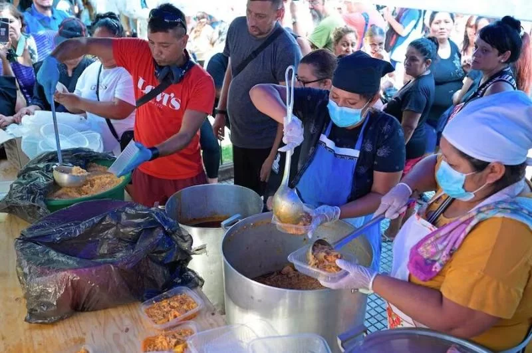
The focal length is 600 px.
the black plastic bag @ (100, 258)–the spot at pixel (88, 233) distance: 0.13 metres
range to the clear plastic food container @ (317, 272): 1.83 metres
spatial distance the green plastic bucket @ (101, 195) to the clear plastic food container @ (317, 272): 0.98 metres
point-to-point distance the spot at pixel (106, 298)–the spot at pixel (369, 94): 1.15 metres
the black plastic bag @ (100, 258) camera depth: 1.91 metres
